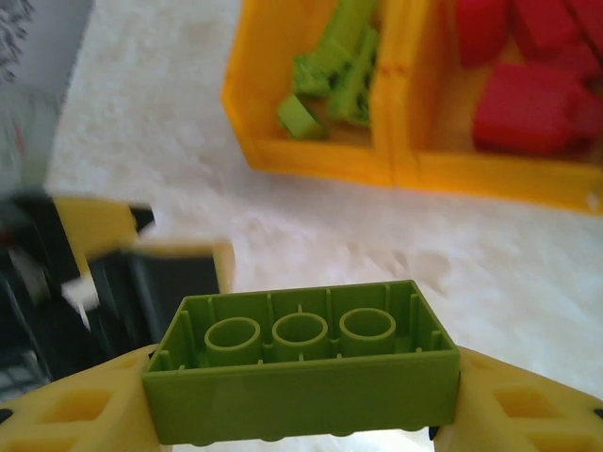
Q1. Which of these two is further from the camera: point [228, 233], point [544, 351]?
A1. Point [228, 233]

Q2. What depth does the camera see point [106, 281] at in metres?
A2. 0.141 meters

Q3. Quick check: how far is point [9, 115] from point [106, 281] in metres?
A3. 0.528 meters

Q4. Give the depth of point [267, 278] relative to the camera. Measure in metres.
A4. 0.317 meters

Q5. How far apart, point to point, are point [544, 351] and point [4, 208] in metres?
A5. 0.316 meters

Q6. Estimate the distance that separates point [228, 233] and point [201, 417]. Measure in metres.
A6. 0.272 meters

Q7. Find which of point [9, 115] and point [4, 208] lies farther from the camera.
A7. Point [9, 115]

